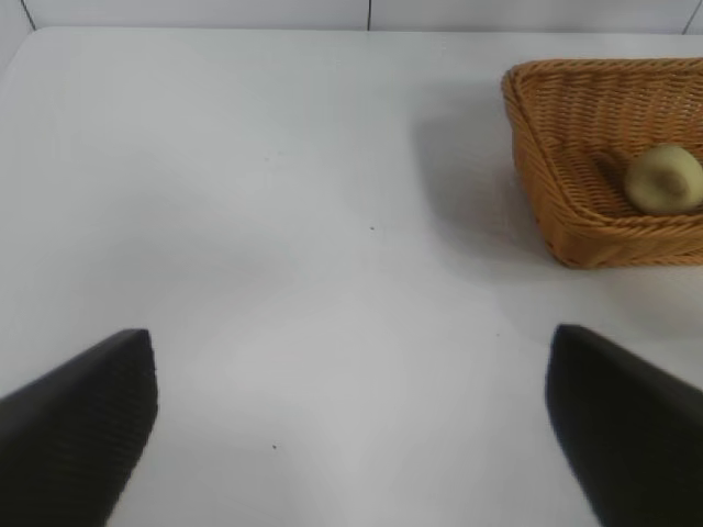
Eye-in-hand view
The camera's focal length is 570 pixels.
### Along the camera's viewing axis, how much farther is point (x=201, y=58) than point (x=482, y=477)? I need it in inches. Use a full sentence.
The distance from the camera to point (x=201, y=58) exceeds that to point (x=482, y=477) by 10.1 in.

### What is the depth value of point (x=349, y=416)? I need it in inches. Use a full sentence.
From where the picture was taken, point (x=349, y=416) is about 14.9 in away.

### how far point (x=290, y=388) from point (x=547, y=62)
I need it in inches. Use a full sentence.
The estimated distance from point (x=547, y=62) to point (x=290, y=388) is 13.7 in.

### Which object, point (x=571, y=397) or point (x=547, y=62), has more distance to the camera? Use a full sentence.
Between point (x=571, y=397) and point (x=547, y=62), the more distant from the lens is point (x=547, y=62).

